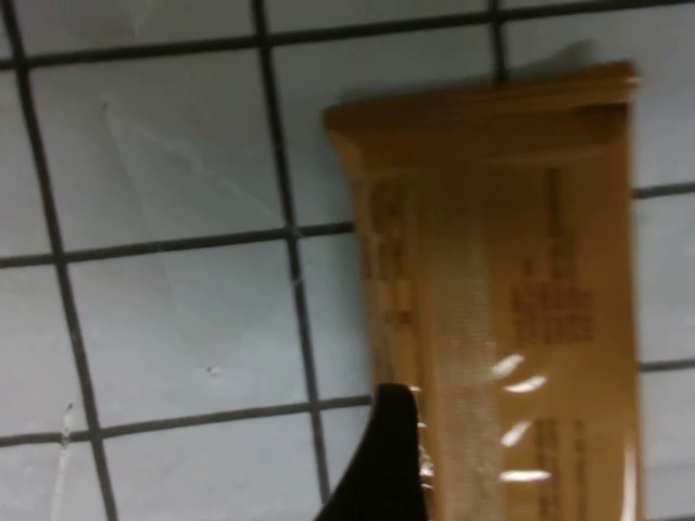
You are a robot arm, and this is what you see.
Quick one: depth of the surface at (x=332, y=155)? 14.3 cm
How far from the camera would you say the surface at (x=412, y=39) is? 14.1 cm
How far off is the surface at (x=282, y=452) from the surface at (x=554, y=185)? 8.6 cm
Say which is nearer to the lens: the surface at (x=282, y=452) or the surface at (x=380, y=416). the surface at (x=380, y=416)
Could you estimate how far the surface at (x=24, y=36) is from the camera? 13.4 cm
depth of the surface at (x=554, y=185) 14.0 cm
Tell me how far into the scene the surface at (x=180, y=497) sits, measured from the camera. 15.4 cm
